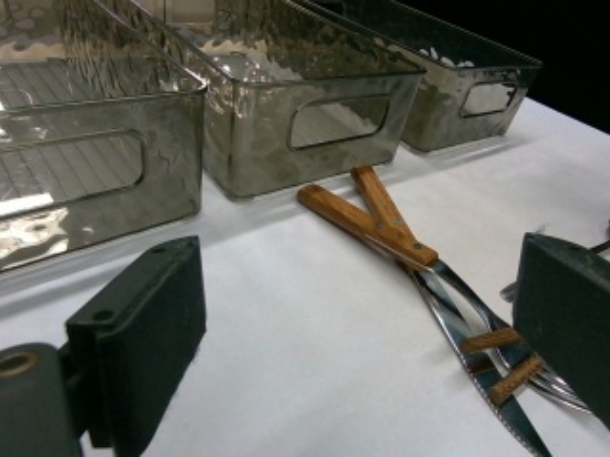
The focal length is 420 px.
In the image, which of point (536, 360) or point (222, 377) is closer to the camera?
point (222, 377)

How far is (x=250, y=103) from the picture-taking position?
220 millimetres

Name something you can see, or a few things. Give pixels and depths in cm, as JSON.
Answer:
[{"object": "wooden handles", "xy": [372, 219], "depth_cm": 24.2}]

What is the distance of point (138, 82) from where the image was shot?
0.873ft

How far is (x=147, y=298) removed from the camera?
0.235 feet

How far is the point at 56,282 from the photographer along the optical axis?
193 millimetres

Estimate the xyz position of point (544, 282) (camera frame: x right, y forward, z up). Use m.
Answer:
(0.050, 0.083, -0.011)

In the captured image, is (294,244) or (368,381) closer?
(368,381)

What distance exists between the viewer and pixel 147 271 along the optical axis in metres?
0.080

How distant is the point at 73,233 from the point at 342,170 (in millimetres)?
174

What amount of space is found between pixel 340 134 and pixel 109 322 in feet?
1.033

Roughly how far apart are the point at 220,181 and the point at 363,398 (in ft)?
0.522

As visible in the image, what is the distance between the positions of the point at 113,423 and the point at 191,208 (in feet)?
0.591

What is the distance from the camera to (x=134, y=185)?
0.675 ft

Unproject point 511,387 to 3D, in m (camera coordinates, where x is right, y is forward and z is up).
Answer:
(0.092, 0.178, -0.071)

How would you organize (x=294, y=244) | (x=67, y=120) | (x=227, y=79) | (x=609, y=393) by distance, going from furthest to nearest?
(x=294, y=244), (x=227, y=79), (x=67, y=120), (x=609, y=393)

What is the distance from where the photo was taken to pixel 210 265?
21.6 cm

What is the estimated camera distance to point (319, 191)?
26.6 cm
